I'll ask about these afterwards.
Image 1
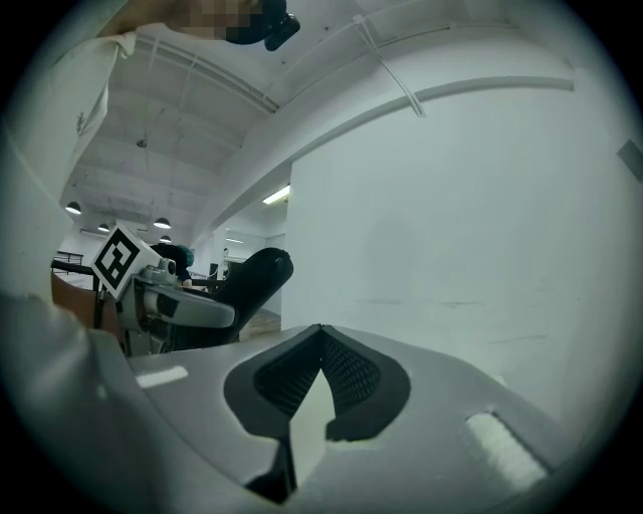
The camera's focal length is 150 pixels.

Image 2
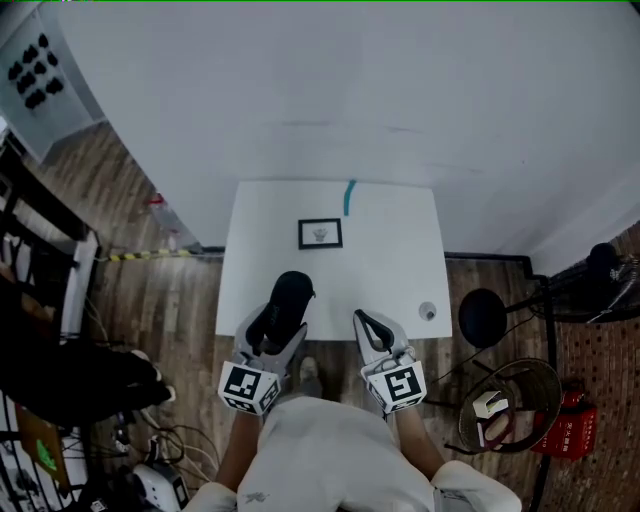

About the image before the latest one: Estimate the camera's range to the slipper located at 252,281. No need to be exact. Estimated at 168 millimetres.
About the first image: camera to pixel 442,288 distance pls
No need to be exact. Its depth is about 445 millimetres.
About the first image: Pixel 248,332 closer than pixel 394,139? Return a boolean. false
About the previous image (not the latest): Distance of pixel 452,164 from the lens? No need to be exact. Estimated at 444 millimetres.
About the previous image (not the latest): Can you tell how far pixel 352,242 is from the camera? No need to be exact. Looks like 697 millimetres.
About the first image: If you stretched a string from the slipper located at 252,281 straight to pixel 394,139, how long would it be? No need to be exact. About 874 millimetres apart.
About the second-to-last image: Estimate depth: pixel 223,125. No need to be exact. 1757 millimetres or so.
